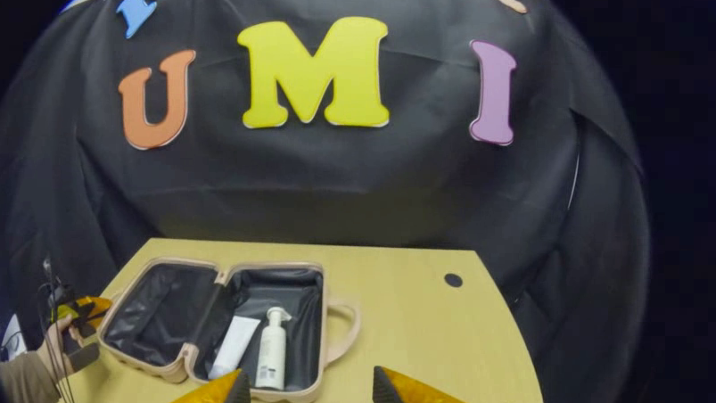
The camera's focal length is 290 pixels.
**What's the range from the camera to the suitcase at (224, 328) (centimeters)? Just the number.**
46.1

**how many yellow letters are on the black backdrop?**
One

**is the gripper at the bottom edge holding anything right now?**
No, nothing visible between its fingers

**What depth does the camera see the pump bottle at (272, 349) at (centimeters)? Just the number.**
41.0

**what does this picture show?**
A light wooden table with an open beige case holding a white tube and a pump bottle, in front of a black cloth with colorful letters, with a second gripper held by a hand at the left.

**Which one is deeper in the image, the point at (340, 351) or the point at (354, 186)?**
point at (354, 186)

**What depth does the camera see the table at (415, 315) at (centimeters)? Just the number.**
57.7

